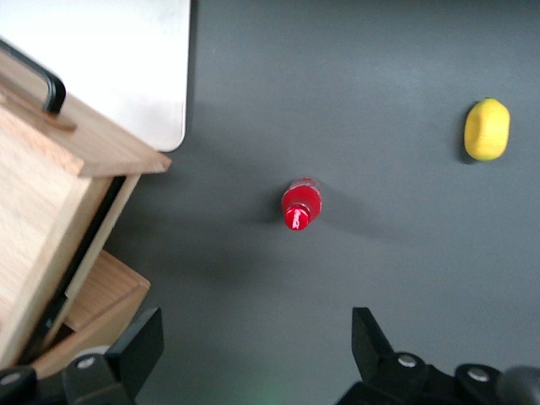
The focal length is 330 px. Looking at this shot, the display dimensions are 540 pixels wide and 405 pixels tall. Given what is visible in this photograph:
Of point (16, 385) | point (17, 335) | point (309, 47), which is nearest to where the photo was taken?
point (16, 385)

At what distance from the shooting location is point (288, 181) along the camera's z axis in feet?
1.76

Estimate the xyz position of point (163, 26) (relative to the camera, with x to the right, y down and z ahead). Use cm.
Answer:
(-17.7, -28.2, 51.5)

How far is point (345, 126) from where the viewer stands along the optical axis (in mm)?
507

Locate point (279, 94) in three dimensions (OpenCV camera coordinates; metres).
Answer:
(0.009, -0.170, 0.512)

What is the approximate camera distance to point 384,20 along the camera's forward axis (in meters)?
0.47

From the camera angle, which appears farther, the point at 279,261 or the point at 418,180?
the point at 279,261

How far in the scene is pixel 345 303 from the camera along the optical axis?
0.56 metres

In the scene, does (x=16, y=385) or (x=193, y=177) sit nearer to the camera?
(x=16, y=385)

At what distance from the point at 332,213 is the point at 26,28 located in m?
0.60

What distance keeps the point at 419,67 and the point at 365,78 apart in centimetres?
7.8

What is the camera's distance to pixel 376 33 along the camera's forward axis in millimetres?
476

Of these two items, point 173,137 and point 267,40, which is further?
point 173,137

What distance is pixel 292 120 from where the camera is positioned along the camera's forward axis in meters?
0.52

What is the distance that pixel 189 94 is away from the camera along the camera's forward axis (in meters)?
0.53

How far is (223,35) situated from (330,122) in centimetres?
21.7

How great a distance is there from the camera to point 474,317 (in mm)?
536

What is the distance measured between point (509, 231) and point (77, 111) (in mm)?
615

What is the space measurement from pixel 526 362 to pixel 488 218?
0.26 meters

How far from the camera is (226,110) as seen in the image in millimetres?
528

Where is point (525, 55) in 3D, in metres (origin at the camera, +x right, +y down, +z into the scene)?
(0.355, -0.209, 0.456)

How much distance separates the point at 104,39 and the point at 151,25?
0.09m

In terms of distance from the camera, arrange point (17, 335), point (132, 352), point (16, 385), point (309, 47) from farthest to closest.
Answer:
point (309, 47) > point (17, 335) > point (132, 352) > point (16, 385)
